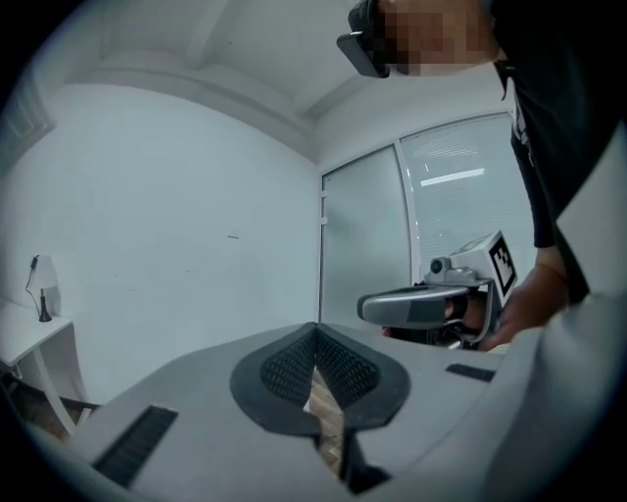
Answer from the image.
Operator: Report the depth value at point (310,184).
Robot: ~1.737 meters
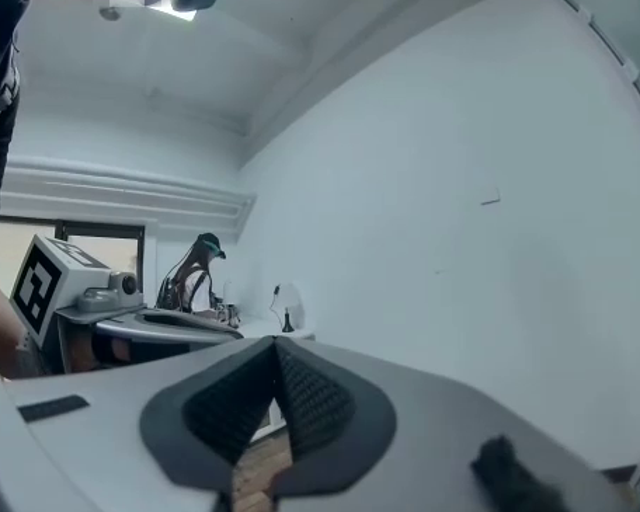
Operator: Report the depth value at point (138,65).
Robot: ~1.195 meters
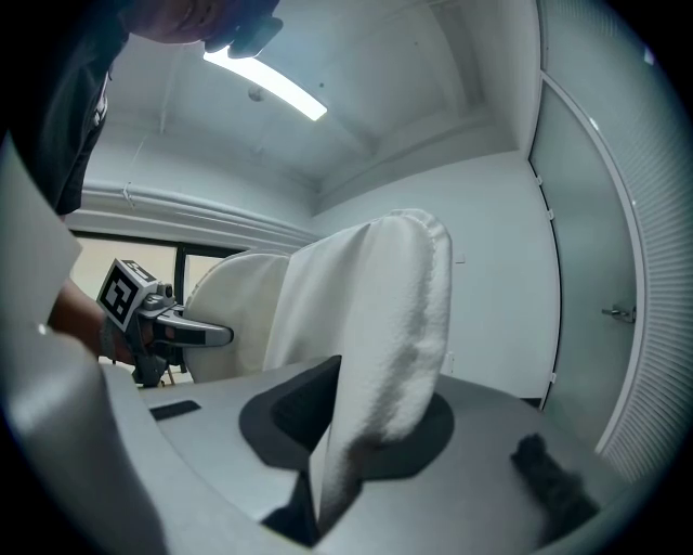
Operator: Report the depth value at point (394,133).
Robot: ~2.084 meters
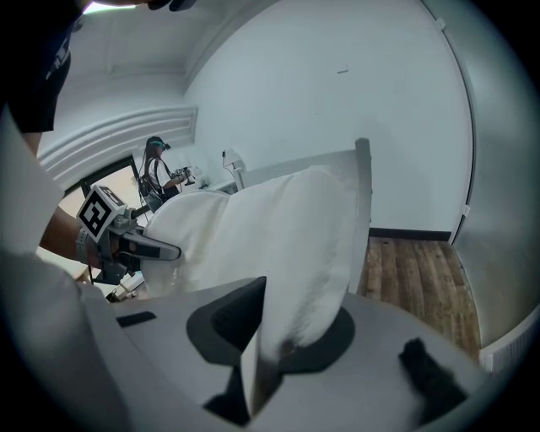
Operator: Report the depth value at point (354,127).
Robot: ~0.767 meters
